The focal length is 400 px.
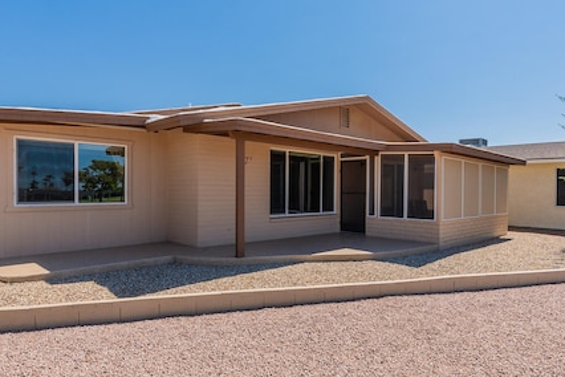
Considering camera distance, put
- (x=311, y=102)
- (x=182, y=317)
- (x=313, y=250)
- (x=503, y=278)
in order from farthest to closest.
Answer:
(x=311, y=102)
(x=313, y=250)
(x=503, y=278)
(x=182, y=317)

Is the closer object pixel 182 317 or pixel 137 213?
pixel 182 317

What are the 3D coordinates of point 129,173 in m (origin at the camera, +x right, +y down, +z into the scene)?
(-3.25, -0.32, 8.89)

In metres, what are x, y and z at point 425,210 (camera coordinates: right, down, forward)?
(3.60, 0.55, 9.74)

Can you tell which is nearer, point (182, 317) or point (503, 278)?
point (182, 317)

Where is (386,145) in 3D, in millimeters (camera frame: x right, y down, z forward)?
(2645, -1082, 9872)

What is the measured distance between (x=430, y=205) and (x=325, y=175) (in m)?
2.99

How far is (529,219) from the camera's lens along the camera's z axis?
47.6ft

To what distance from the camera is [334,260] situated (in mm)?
7737

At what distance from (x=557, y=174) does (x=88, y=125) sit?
1493 centimetres

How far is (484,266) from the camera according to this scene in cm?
713

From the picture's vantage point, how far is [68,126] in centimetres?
805

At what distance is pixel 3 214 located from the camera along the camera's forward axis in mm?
7591

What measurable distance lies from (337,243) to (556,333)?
213 inches

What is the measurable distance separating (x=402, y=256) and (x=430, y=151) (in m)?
2.90

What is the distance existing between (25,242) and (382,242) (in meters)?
7.39

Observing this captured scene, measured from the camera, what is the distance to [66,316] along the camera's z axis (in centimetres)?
460

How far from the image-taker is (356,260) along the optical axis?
775 centimetres

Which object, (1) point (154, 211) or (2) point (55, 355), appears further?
(1) point (154, 211)

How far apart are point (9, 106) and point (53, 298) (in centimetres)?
348

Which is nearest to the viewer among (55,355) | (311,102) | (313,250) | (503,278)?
(55,355)

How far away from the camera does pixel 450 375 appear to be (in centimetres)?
322

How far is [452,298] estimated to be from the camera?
5.46 metres
